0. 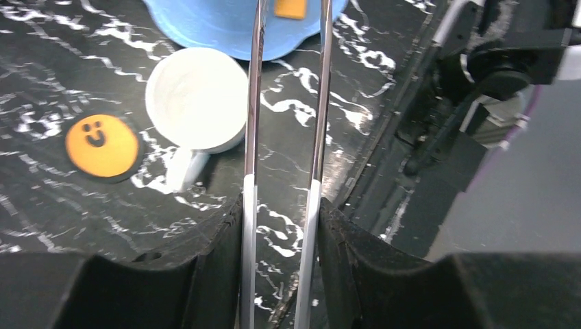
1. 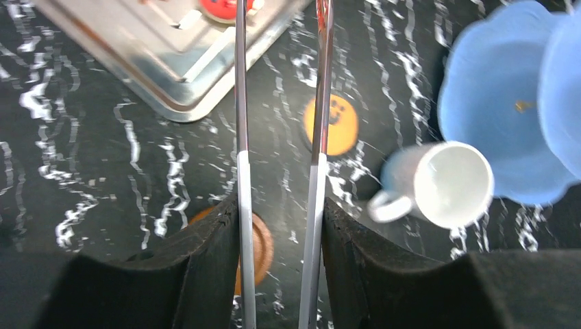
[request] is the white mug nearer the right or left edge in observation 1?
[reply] right
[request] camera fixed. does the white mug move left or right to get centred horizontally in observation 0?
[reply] right
